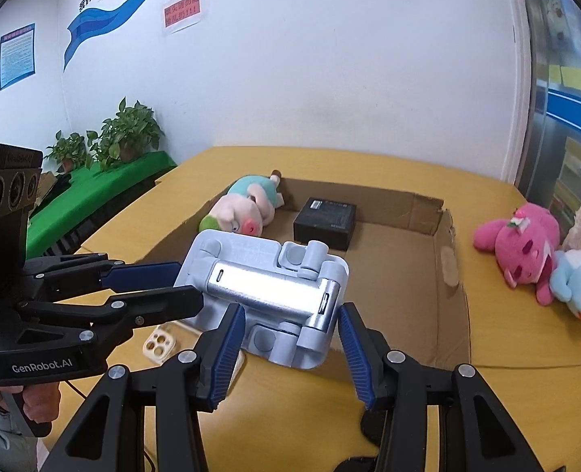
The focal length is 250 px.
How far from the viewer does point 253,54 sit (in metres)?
0.80

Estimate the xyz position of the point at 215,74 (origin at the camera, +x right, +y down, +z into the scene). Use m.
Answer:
(-0.329, -0.715, 0.896)

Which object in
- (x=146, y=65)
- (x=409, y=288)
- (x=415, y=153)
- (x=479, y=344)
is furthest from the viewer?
(x=146, y=65)

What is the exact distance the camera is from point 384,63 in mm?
675

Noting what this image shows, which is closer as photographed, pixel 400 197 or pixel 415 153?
pixel 400 197

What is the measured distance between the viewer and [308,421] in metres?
0.22

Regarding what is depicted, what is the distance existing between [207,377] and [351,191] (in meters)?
0.47

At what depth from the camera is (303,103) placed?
876mm

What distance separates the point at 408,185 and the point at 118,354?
2.584ft

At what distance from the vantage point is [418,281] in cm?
36.6

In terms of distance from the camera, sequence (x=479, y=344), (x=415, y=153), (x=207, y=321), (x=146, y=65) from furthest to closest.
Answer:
(x=146, y=65), (x=415, y=153), (x=479, y=344), (x=207, y=321)

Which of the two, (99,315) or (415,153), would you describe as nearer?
(99,315)

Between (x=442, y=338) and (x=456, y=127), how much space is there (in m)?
0.80

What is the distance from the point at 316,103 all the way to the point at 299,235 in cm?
65.1

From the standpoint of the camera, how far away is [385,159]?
0.84m

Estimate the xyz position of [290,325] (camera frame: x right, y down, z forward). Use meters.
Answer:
(0.000, 0.042, 0.113)

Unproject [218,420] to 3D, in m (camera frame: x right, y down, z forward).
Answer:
(-0.084, 0.214, 0.222)

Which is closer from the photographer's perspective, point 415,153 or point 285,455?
point 285,455

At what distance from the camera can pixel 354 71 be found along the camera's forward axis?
0.73 m

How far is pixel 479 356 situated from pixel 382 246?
10.47 inches

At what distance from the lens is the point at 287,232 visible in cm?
49.7

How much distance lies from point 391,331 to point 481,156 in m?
0.84

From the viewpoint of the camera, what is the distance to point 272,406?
0.783 feet
